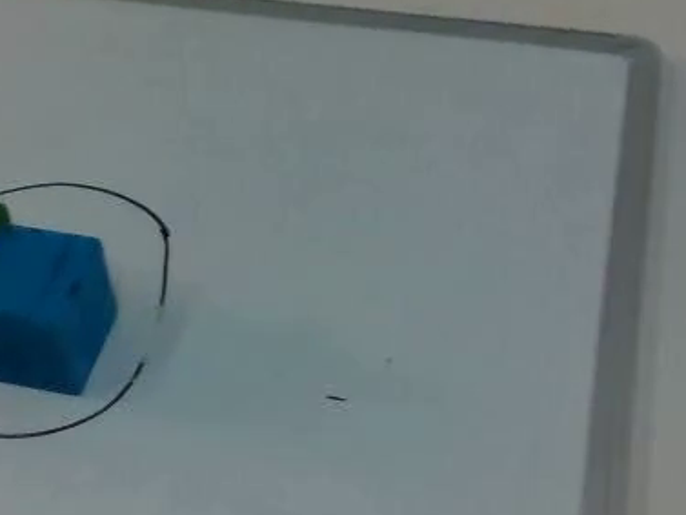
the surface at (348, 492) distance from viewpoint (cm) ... 44.0
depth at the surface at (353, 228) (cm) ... 54.6
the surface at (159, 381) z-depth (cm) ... 47.9
